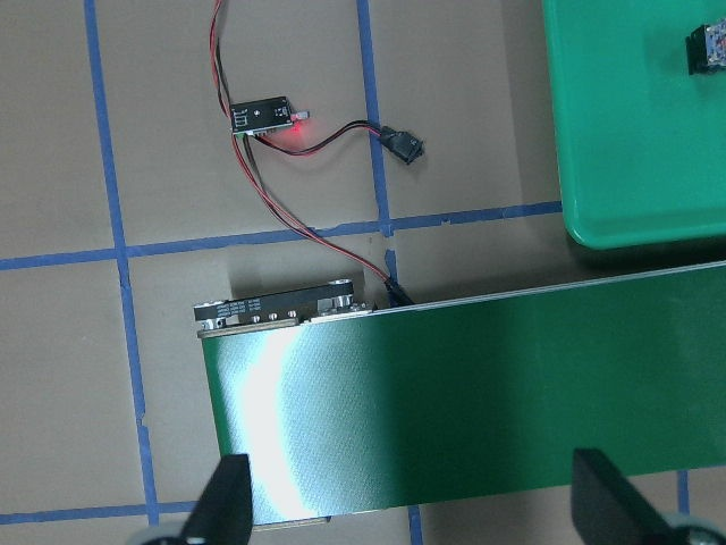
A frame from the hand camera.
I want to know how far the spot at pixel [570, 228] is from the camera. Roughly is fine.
17 inches.
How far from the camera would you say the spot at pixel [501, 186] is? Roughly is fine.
18 inches.
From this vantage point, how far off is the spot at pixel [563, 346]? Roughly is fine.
15 inches.
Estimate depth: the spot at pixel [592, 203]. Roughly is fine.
18 inches.
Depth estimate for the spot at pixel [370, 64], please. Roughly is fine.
18 inches.
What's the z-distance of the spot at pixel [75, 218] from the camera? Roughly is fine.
19 inches.
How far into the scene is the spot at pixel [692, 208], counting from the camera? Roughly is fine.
18 inches.
